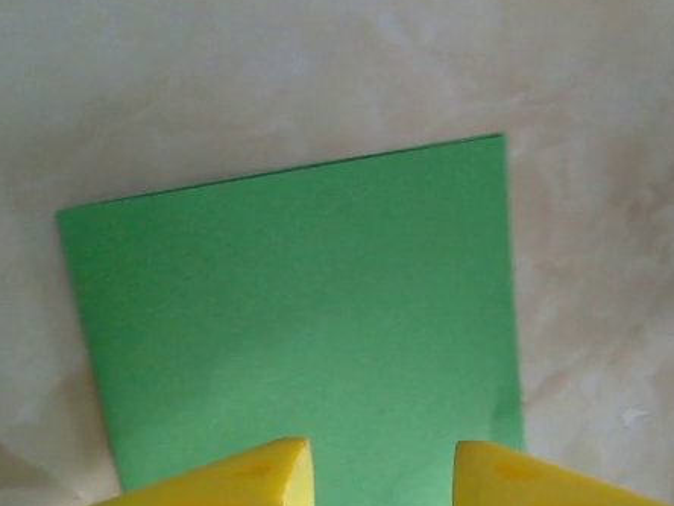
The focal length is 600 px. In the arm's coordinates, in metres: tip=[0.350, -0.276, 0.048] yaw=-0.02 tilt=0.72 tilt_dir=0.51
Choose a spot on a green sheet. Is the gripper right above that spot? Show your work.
Green sheet: pixel (322, 303)
Spot straight below the gripper: (287, 408)
Gap right in the image ≈ 0.008 m
Gap up in the image ≈ 0.021 m
Image right, in the arm's axes = (cos(yaw), sin(yaw)) = (cos(-0.02), sin(-0.02)) = (1.000, -0.020)
Image up, in the arm's axes = (-sin(yaw), cos(yaw)) = (0.020, 1.000)
Move = gap right × image right + gap up × image up = 0.008 × (1.000, -0.020) + 0.021 × (0.020, 1.000) = (0.008, 0.021) m
Target = tip + move = (0.350, -0.276) + (0.008, 0.021) = (0.358, -0.255) m
Distance to move = √(0.008² + 0.021²) = 0.022 m
Lined up (within 0.02 m)? 0.022 ≥ 0.02, so no
